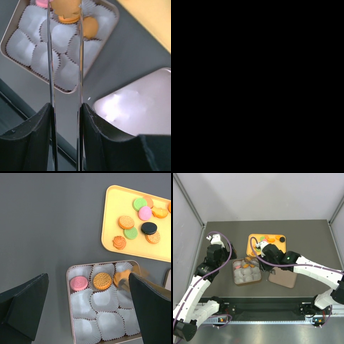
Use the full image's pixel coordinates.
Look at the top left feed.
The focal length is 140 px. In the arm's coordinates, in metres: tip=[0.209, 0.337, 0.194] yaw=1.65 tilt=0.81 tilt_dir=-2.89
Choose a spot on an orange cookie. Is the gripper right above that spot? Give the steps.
Orange cookie: at (65, 7)
Spot straight below the gripper: (81, 89)
Offset right in the image ≈ -0.014 m
Offset up in the image ≈ 0.129 m
Image right, in the arm's axes = (cos(yaw), sin(yaw)) = (cos(1.65), sin(1.65)) = (-0.079, 0.997)
Image up, in the arm's axes = (-sin(yaw), cos(yaw)) = (-0.997, -0.079)
Move = offset right × image right + offset up × image up = -0.014 × (-0.079, 0.997) + 0.129 × (-0.997, -0.079) = (-0.128, -0.024) m
New position = tip + move = (0.209, 0.337) + (-0.128, -0.024) = (0.081, 0.313) m
Length of the move = √((-0.128)² + (-0.024)²) = 0.130 m
Lined up (within 0.02 m)? 0.130 ≥ 0.02, so no
